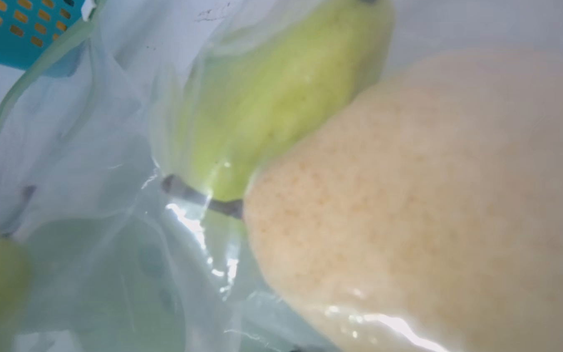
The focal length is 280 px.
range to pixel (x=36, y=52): 0.232 m.
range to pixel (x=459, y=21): 0.115 m.
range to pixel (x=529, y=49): 0.104 m.
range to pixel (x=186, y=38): 0.196 m.
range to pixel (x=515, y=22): 0.108 m.
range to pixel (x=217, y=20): 0.184 m.
